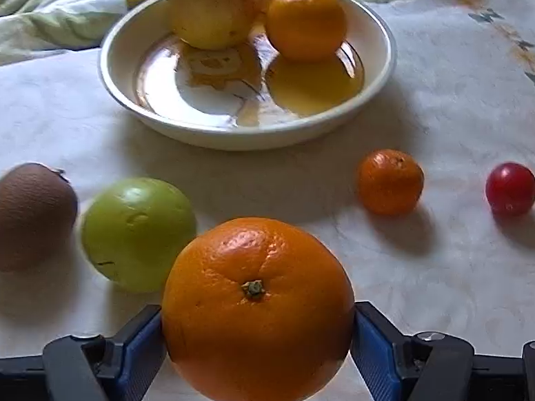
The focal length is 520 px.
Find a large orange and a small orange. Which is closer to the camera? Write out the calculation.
Large orange: at (257, 300), depth ≈ 12.3 cm
Small orange: at (307, 23), depth ≈ 32.4 cm
Comparison: 12.3 < 32.4
Answer: large orange
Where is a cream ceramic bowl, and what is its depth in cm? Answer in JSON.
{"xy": [142, 29], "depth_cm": 36.3}
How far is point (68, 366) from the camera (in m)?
0.091
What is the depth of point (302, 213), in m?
0.273
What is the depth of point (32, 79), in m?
0.366
